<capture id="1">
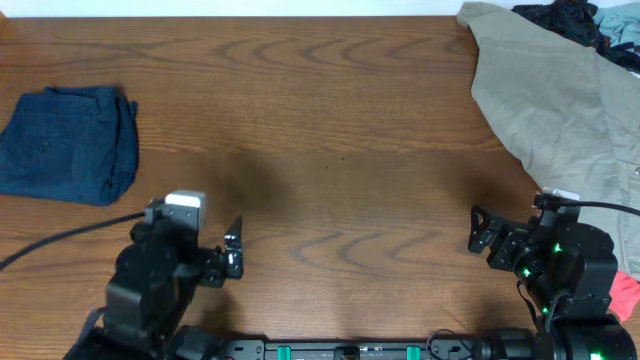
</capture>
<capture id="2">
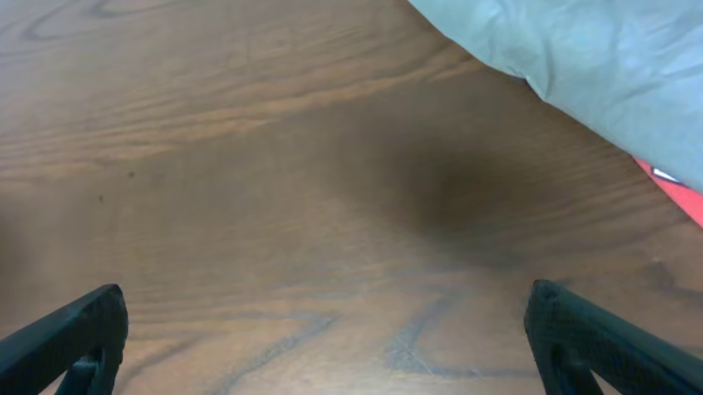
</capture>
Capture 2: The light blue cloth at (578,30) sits 31 centimetres from the gripper's fingertips.
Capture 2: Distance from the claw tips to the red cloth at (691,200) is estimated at 29 centimetres.
